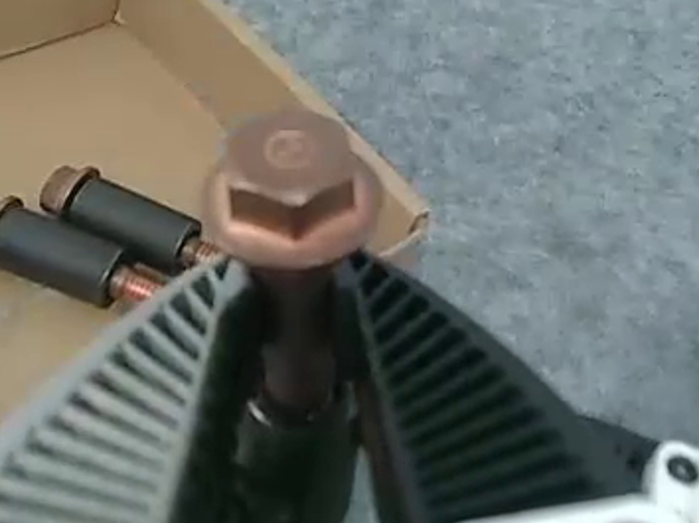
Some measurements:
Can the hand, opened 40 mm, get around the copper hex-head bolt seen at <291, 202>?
Yes
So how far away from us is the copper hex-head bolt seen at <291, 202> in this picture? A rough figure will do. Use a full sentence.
The z-distance from the camera to the copper hex-head bolt seen at <291, 202> is 108 mm.
